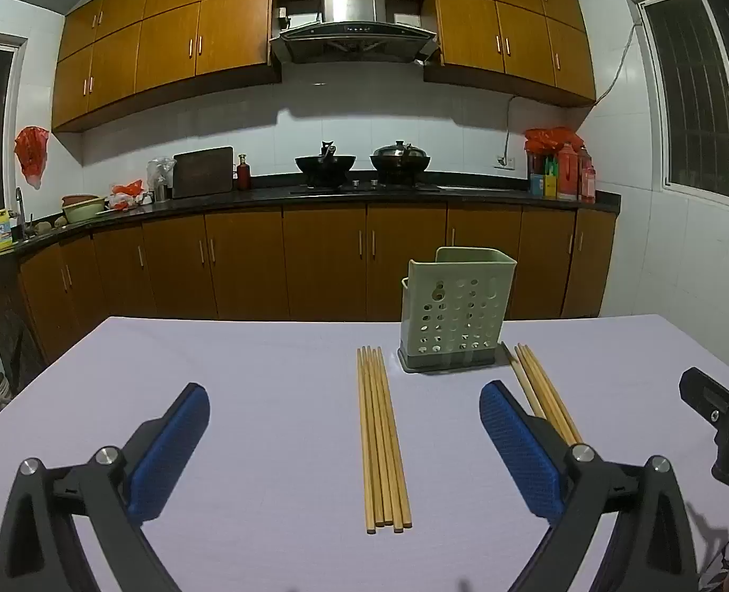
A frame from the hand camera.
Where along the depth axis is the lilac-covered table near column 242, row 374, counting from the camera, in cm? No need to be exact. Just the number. 40
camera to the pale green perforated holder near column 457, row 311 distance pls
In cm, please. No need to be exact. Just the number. 39
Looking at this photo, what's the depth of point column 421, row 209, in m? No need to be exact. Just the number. 1.50
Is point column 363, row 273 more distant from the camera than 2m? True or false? False.
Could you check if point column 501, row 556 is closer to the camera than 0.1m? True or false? False.
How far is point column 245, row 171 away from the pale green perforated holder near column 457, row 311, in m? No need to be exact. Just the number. 1.85
